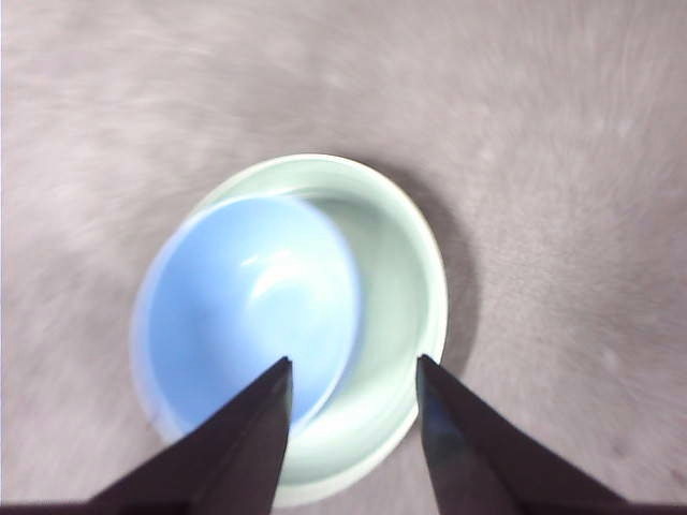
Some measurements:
Operator question: is the blue bowl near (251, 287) on the right of the gripper? Yes or no? Answer: No
What's the approach distance from the fingertips to the blue bowl? Answer: Roughly 0.172 m ahead of the tips.
